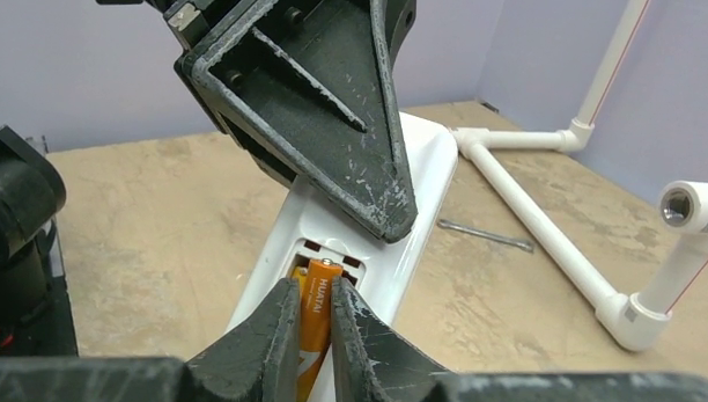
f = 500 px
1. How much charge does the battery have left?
Can't tell from the photo.
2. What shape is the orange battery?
A cylinder.
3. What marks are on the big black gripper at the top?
Scratches and worn, pale edges.
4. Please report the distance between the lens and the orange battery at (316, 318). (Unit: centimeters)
14.5
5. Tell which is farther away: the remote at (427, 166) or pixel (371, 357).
remote at (427, 166)
